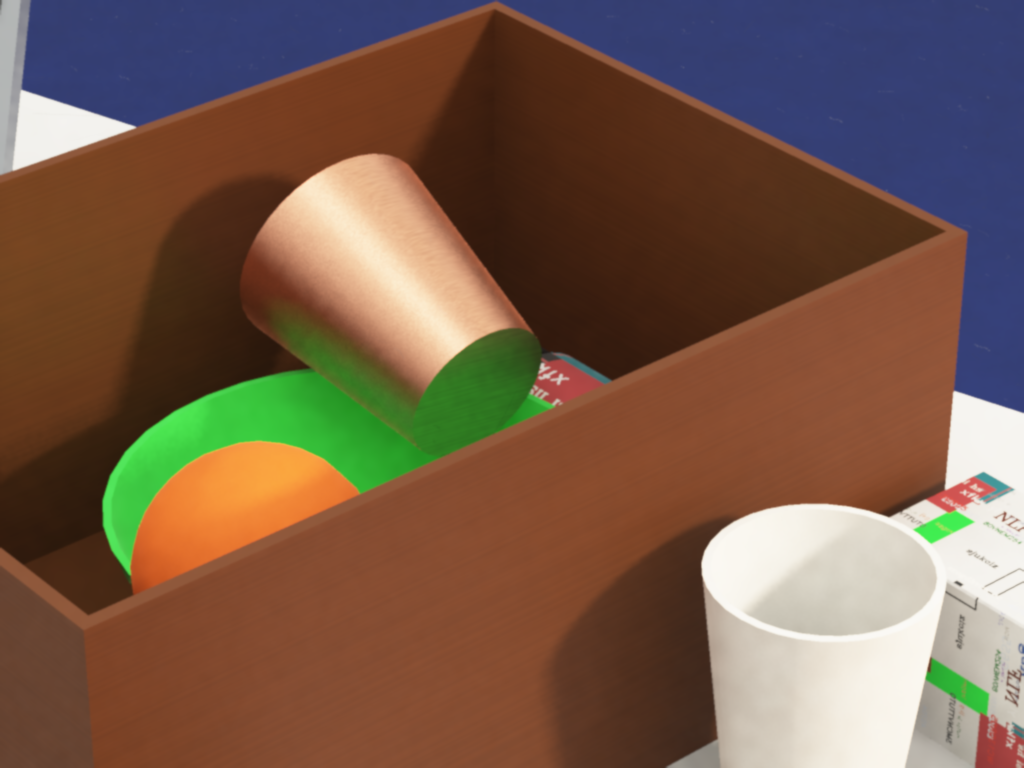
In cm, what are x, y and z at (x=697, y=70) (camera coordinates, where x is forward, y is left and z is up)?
(322.1, -18.3, 30.9)

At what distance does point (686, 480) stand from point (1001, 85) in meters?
2.143

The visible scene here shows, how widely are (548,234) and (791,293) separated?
0.144 metres

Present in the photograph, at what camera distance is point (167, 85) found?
3.186 meters

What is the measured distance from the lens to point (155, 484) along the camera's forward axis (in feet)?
4.052

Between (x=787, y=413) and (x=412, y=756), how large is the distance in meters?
0.182

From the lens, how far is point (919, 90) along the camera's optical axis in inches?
125.38

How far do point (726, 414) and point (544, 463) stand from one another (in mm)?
84

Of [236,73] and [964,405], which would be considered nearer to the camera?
[964,405]

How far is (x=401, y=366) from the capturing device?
3.947ft

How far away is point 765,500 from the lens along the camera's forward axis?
3.784ft

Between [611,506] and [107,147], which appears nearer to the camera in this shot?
[611,506]

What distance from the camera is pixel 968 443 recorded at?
4.488 feet

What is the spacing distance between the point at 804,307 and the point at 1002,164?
196.8 centimetres

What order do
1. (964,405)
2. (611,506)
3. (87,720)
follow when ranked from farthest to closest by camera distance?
(964,405), (611,506), (87,720)

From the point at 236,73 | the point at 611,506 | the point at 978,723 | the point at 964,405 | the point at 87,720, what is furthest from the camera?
the point at 236,73

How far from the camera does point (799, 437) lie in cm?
115.2

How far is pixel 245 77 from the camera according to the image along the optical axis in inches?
126.07

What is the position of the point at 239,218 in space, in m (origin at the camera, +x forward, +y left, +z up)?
(1.284, 0.107, 0.065)

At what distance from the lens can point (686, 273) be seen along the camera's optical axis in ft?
4.243

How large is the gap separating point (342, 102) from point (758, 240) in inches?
6.96

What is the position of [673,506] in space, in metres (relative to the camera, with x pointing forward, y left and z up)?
(1.120, -0.055, -0.042)

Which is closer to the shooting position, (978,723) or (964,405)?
(978,723)
